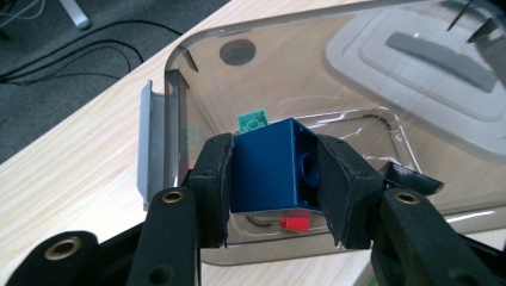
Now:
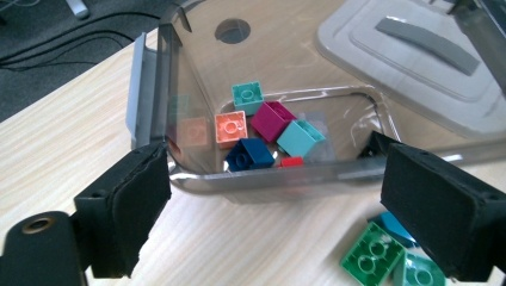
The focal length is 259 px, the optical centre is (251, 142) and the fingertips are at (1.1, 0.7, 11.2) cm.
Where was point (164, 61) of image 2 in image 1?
[172, 105]
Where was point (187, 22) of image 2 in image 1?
[194, 62]
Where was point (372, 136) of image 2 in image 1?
[389, 168]
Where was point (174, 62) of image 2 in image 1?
[183, 104]
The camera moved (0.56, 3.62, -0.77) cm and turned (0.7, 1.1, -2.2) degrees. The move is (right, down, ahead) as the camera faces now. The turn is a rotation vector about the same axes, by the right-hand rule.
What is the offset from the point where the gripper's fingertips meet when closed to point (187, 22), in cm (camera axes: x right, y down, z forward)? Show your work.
Match in image 1: (194, 62)
Lens distortion: small
Corrected for the turn = (194, 62) rotated by (-0.7, -1.1, 2.2) degrees = (192, 63)
Parallax in y = 63 − 22 = 41 px
Pixels from centre = 63 − 142 = -79 px
Depth = (focal length × move down − pixels from centre × move ahead) / parallax = (259 × 3.62 − (-79) × (-0.77)) / 41 = (937.58 − 60.83) / 41 = 876.75 / 41 = 21.4 cm
Right of the camera = (x − centre x) × depth / focal length = (187 − 251) × 21.4 / 259 = -5.3 cm
Down from the camera = (y − centre y) × depth / focal length = (22 − 142) × 21.4 / 259 = -9.9 cm
From the fingertips = (right, down, depth) − fingertips = (-5.3, -9.9, 21.4) − (1.1, 0.7, 11.2) = (-6.4, -10.6, 10.2) cm
Between the fingers? no
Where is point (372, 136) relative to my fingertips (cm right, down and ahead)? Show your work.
Match in image 1: (389, 168)
Lens distortion: small
Corrected for the turn = (389, 168) rotated by (-0.7, -1.1, 2.2) degrees = (382, 176)
Parallax in y = 176 − 136 = 40 px
Pixels from centre = 176 − 142 = 34 px
Depth = (focal length × move down − pixels from centre × move ahead) / parallax = (259 × 3.62 − 34 × (-0.77)) / 40 = (937.58 − (-26.18)) / 40 = 963.76 / 40 = 24.1 cm
Right of the camera = (x − centre x) × depth / focal length = (372 − 251) × 24.1 / 259 = 11.3 cm
Down from the camera = (y − centre y) × depth / focal length = (136 − 142) × 24.1 / 259 = -0.6 cm
From the fingertips = (right, down, depth) − fingertips = (11.3, -0.6, 24.1) − (1.1, 0.7, 11.2) = (10.2, -1.3, 12.9) cm
Between the fingers? no
